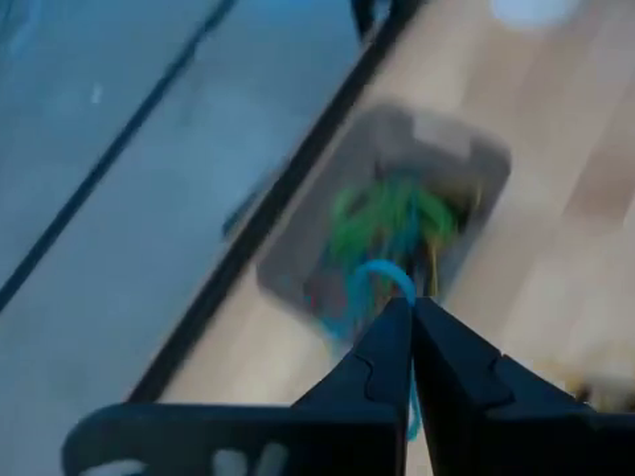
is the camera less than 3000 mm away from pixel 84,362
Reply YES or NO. YES.
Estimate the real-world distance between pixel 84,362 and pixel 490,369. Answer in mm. ~1653 mm
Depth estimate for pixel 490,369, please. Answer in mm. Roughly 65 mm.
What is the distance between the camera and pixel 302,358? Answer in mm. It's roughly 391 mm from the lens.
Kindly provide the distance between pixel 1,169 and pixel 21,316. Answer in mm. It comes to 682 mm.
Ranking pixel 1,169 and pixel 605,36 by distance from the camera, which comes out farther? Farther: pixel 1,169
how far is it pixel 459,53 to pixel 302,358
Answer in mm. I get 365 mm.
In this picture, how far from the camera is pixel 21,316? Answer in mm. Its depth is about 1607 mm.
